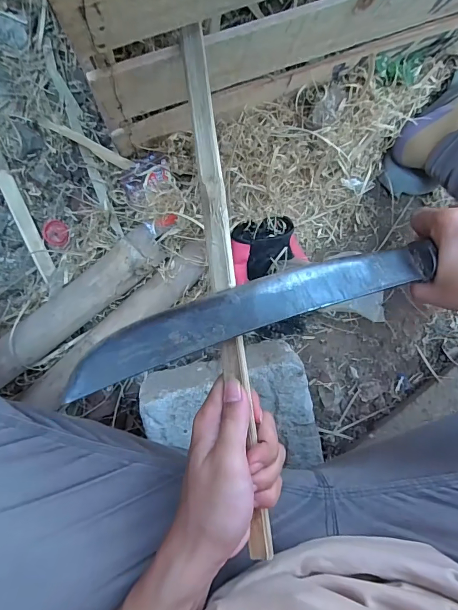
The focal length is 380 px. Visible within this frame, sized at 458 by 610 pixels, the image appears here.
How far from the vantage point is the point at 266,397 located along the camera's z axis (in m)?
0.445

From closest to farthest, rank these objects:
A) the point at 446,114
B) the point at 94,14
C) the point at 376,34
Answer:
the point at 94,14, the point at 376,34, the point at 446,114

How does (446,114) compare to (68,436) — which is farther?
(446,114)

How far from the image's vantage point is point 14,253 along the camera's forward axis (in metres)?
0.534

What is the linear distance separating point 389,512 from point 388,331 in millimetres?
305

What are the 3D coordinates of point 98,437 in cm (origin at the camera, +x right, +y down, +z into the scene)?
(-11.0, 11.2, 32.4)

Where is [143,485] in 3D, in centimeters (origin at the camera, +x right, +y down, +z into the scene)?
(-7.0, 14.8, 31.5)

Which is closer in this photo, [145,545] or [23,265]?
[145,545]

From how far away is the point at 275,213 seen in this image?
19.94 inches

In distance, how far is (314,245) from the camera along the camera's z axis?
547 millimetres

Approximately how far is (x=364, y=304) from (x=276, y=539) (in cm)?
34.2

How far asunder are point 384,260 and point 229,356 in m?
0.146

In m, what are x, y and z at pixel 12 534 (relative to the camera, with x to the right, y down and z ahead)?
(-0.157, 0.167, 0.279)

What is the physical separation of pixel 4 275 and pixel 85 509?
0.376 meters

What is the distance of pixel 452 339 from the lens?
1.909ft

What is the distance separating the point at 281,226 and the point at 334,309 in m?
0.146

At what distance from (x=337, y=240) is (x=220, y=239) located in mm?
308

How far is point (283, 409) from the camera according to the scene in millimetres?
449

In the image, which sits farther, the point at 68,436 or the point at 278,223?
the point at 278,223

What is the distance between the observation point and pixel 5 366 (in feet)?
1.522

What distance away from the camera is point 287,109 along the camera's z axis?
50.3cm

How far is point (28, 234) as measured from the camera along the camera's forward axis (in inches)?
20.50

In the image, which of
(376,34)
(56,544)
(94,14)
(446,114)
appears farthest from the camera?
(446,114)
